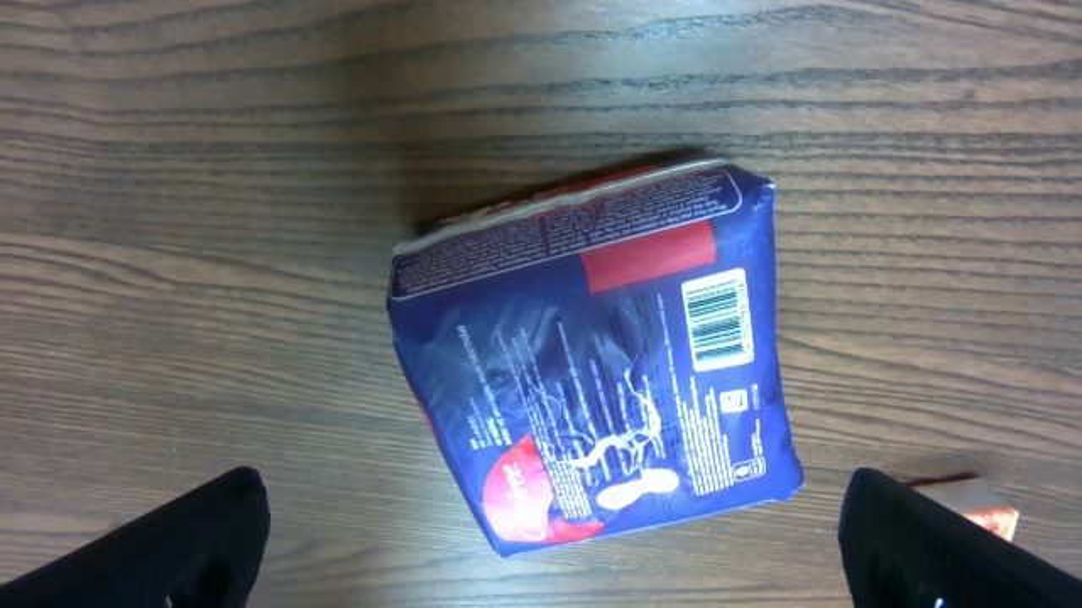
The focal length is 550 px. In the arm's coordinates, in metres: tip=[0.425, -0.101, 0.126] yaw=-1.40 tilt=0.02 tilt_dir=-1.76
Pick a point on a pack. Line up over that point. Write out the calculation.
Pack: pixel (580, 301)
Going straight down, the gripper lands at: (534, 308)
Offset right in the picture ≈ 0.013 m
Offset up in the picture ≈ 0.003 m
Picture right, in the arm's axes = (cos(yaw), sin(yaw)) = (cos(-1.40), sin(-1.40)) = (0.170, -0.985)
Picture up, in the arm's axes = (-sin(yaw), cos(yaw)) = (0.985, 0.170)
Move = offset right × picture right + offset up × picture up = 0.013 × (0.170, -0.985) + 0.003 × (0.985, 0.170) = (0.005, -0.012) m
Target = tip + move = (0.425, -0.101) + (0.005, -0.012) = (0.430, -0.113) m
Length of the move = √(0.005² + (-0.012)²) = 0.013 m
Lined up before the move (within 0.02 m)? 0.013 < 0.02, so yes
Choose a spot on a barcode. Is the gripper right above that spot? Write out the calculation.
Barcode: pixel (715, 294)
Going straight down, the gripper lands at: (534, 308)
Offset right in the picture ≈ 0.053 m
Offset up in the picture ≈ 0.005 m
Picture right, in the arm's axes = (cos(yaw), sin(yaw)) = (cos(-1.40), sin(-1.40)) = (0.170, -0.985)
Picture up, in the arm's axes = (-sin(yaw), cos(yaw)) = (0.985, 0.170)
Move = offset right × picture right + offset up × picture up = 0.053 × (0.170, -0.985) + 0.005 × (0.985, 0.170) = (0.014, -0.051) m
Target = tip + move = (0.425, -0.101) + (0.014, -0.051) = (0.439, -0.152) m
Length of the move = √(0.014² + (-0.051)²) = 0.053 m
Lined up (within 0.02 m)? 0.053 ≥ 0.02, so no
